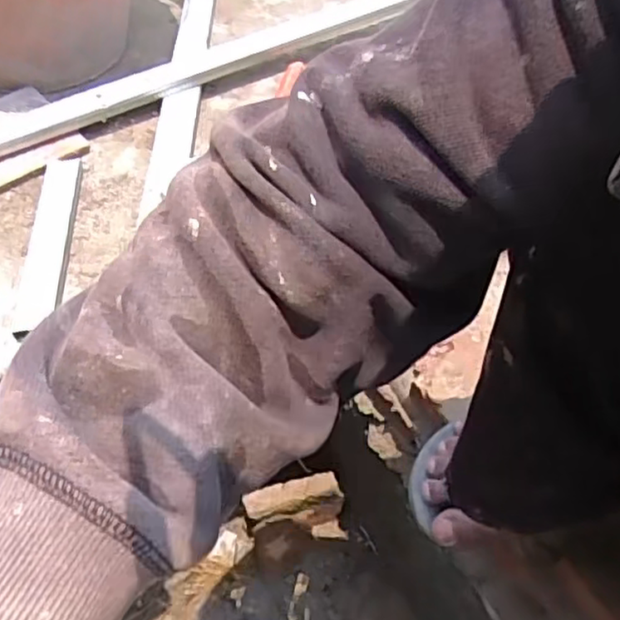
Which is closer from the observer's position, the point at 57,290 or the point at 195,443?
the point at 195,443

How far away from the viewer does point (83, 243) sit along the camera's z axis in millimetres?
535

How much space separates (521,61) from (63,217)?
437 millimetres

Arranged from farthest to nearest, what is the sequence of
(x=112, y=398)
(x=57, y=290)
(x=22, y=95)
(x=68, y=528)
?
1. (x=22, y=95)
2. (x=57, y=290)
3. (x=112, y=398)
4. (x=68, y=528)

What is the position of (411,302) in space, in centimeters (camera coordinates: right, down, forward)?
(4.0, -0.4, 26.4)

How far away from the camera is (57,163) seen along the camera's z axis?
0.56m

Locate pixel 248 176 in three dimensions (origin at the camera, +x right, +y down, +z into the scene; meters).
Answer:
(-0.023, -0.051, 0.244)

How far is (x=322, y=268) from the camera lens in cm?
24.4

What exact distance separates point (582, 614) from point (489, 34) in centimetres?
55.3

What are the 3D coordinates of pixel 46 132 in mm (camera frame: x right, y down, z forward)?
(-242, -163, 571)

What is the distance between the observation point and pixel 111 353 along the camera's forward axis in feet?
0.75

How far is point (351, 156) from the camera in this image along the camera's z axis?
233mm

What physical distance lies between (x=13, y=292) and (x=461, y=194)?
39.5 centimetres

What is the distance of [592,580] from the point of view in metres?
0.59

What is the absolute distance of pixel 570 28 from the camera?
18.9 centimetres

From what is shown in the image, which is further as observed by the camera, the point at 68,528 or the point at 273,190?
the point at 273,190

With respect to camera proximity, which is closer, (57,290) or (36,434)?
(36,434)

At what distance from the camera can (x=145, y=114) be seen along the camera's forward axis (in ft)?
2.01

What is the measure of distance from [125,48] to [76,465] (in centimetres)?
55.7

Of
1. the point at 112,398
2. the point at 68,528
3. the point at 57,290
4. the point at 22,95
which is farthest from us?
the point at 22,95

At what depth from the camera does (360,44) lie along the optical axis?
254 millimetres

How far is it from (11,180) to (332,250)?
1.394 ft

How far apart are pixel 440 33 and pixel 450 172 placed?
50mm
